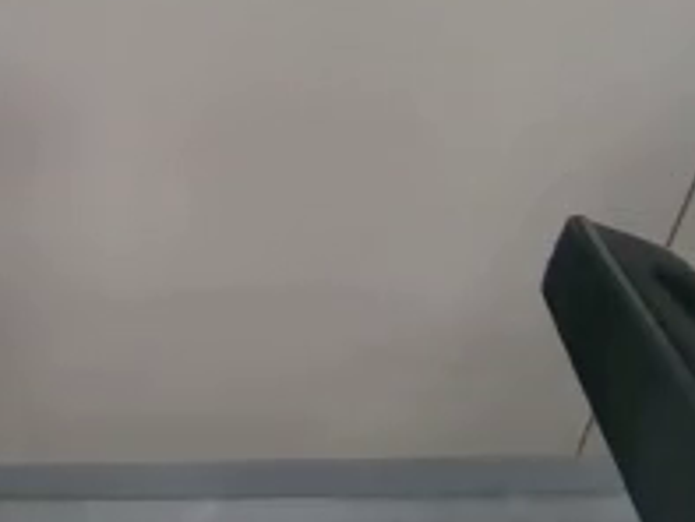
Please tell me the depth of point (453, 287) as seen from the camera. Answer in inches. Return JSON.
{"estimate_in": 27.9}
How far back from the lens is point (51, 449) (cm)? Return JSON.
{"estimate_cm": 74.3}
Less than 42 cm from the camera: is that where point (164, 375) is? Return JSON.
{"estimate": false}
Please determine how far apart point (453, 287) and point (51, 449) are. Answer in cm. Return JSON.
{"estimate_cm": 27.7}
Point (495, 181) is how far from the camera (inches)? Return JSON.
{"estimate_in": 26.0}
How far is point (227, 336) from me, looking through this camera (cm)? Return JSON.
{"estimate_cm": 70.1}
